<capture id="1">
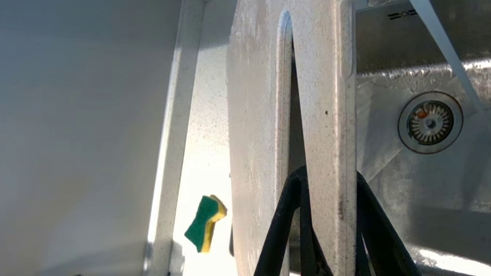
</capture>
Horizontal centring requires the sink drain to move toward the left.
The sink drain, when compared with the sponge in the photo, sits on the right.
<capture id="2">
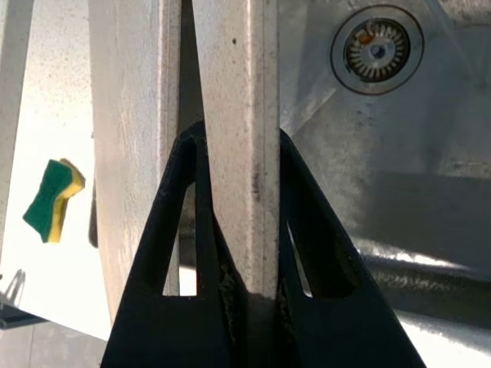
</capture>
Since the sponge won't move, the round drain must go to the left in the image to meet it.
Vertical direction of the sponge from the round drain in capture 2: down
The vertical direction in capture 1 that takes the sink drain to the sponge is down.
